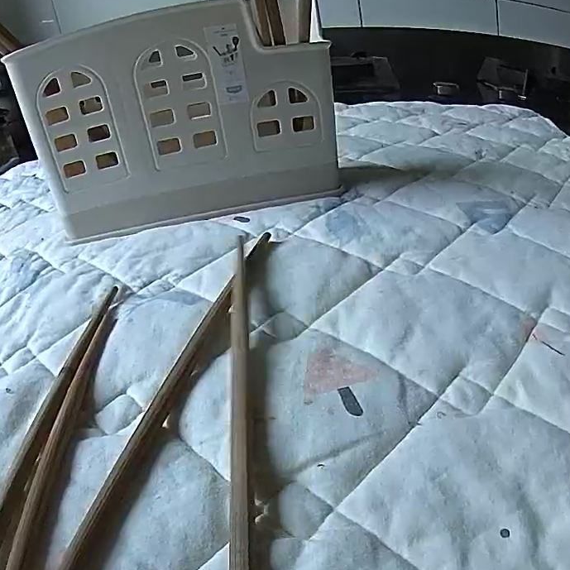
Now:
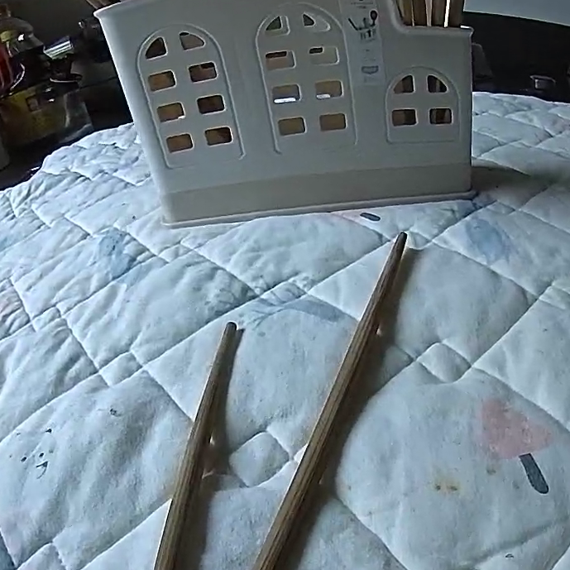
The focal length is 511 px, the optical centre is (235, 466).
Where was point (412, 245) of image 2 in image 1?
[274, 238]
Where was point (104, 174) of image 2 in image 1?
[22, 203]
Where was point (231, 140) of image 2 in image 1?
[117, 163]
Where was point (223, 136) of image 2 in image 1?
[111, 160]
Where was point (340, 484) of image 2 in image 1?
[181, 425]
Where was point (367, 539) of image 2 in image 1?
[198, 463]
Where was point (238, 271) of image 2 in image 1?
[121, 275]
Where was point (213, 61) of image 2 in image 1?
[98, 95]
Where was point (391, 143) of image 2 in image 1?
[258, 152]
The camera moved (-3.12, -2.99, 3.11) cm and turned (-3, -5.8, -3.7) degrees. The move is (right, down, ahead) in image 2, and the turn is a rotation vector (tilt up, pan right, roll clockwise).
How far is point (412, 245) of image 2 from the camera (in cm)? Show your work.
Match in image 1: (274, 238)
Lens distortion: too large to triangulate
Depth by eye ~ 22.5 cm
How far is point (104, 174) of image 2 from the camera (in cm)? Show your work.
Match in image 1: (22, 203)
Lens distortion: too large to triangulate
Depth by eye ~ 41.9 cm
